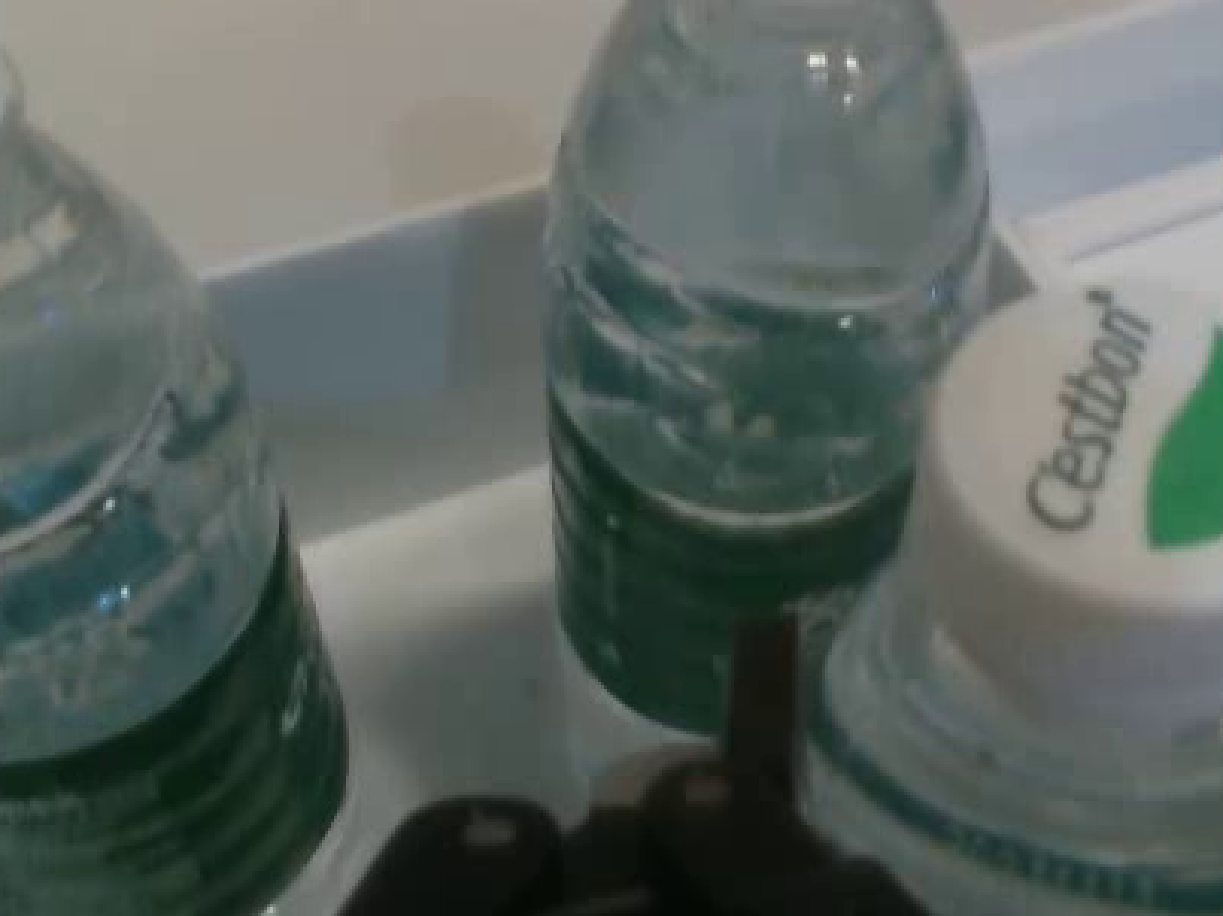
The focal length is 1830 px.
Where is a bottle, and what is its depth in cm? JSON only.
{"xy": [769, 189], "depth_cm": 20.7}
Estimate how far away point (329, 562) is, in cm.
34.2
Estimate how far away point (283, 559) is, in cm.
23.5
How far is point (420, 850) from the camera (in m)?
0.13
